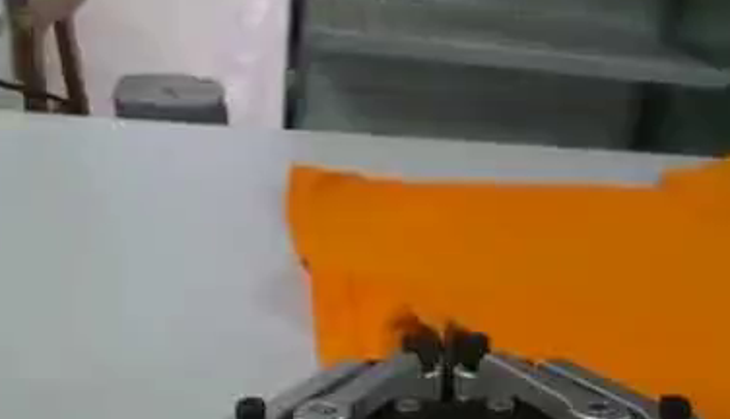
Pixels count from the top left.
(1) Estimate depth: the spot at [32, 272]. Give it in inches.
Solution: 13
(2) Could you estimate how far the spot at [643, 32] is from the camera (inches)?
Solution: 62
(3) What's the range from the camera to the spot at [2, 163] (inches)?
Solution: 17
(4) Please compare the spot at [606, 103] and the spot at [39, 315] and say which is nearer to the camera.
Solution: spot at [39, 315]
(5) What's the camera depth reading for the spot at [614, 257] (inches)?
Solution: 15
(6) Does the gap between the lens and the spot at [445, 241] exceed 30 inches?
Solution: no
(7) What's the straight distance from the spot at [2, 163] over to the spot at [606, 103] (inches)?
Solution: 59
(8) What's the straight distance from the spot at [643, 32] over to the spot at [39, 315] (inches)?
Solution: 64
